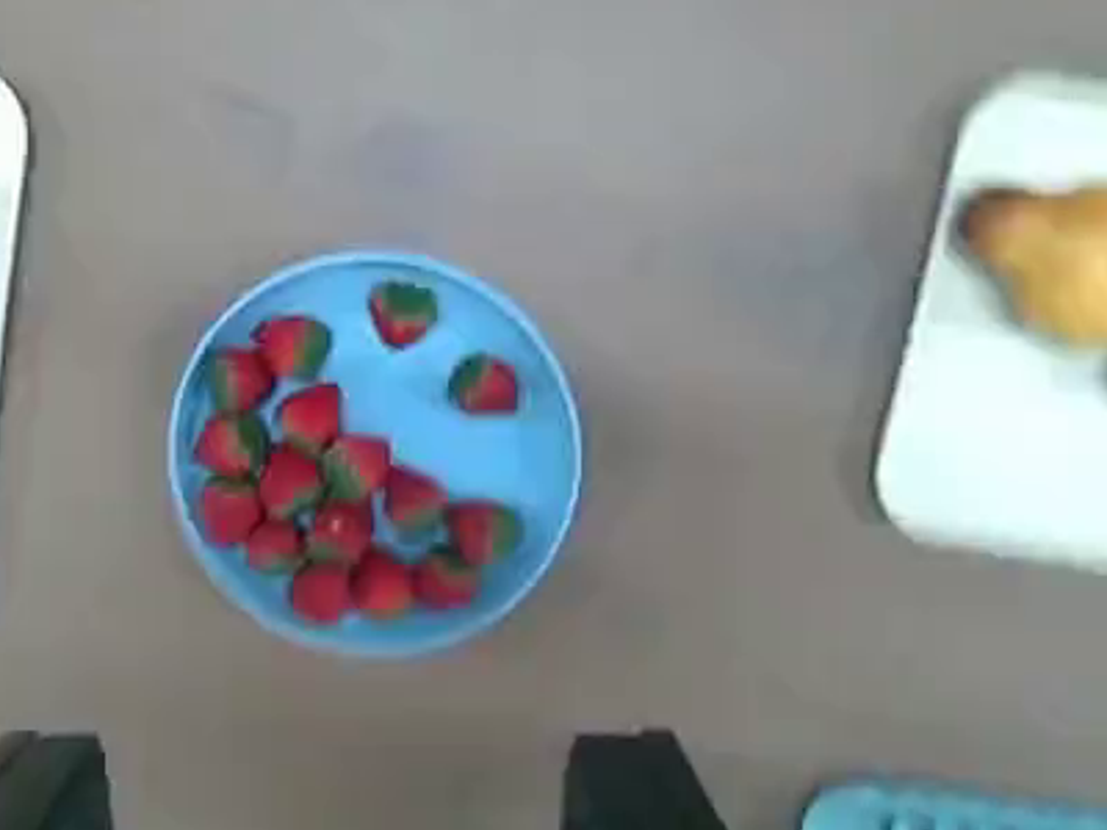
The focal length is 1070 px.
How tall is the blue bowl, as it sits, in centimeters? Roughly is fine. 2 cm
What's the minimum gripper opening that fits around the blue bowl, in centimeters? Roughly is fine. 20 cm
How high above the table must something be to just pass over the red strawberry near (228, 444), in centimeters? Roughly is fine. 3 cm
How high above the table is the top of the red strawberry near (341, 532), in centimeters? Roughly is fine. 3 cm
